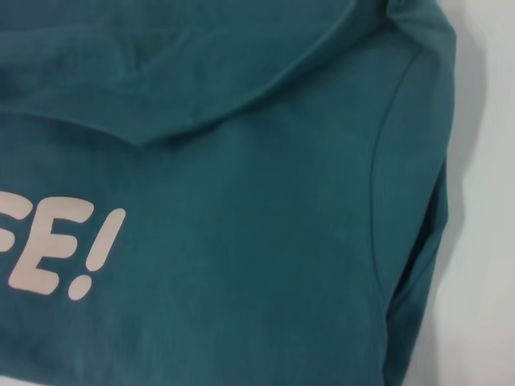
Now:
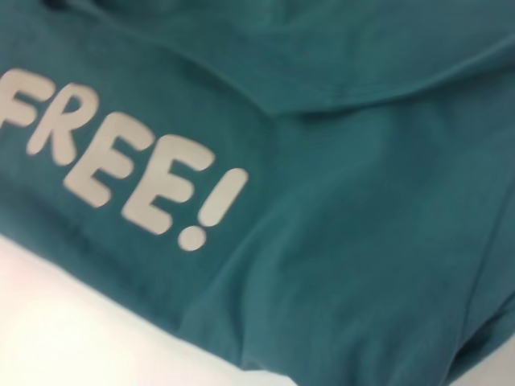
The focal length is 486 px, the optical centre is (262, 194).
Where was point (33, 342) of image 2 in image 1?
out of view
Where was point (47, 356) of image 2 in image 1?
out of view
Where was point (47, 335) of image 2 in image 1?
out of view
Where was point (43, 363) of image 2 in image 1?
out of view
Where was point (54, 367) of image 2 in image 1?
out of view
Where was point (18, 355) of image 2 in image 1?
out of view
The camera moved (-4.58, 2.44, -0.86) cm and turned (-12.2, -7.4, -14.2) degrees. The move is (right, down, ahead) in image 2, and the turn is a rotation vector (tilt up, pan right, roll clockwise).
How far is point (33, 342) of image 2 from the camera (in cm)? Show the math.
Match in image 1: out of view, so can't triangulate
Depth by eye ~ 25.6 cm
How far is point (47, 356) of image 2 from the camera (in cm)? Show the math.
Match in image 1: out of view, so can't triangulate
Depth by eye ~ 25.2 cm
